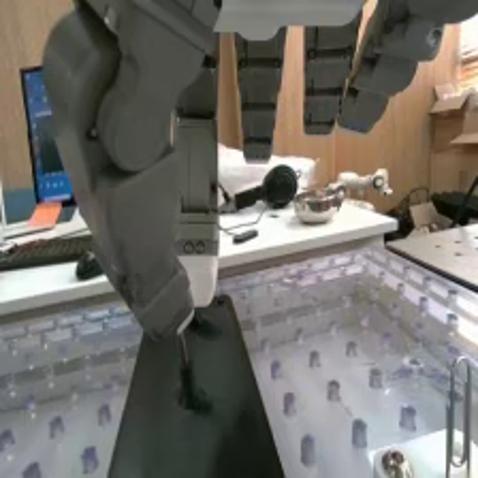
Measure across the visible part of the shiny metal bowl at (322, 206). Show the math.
Real span ≈ 11.3 cm
Edge pixels: (295, 206), (340, 206)
Span in the image = 340 − 295 = 45 px
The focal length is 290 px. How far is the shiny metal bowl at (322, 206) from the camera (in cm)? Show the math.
Depth = focal length × real span ÷ span in the image = 290 × 11.3 ÷ 45 = 72.8 cm
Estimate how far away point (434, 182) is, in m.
2.85
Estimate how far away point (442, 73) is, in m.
2.75
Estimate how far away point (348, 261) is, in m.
0.30
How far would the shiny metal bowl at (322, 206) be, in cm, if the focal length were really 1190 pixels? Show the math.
Depth = focal length × real span ÷ span in the image = 1190 × 11.3 ÷ 45 = 298.8 cm
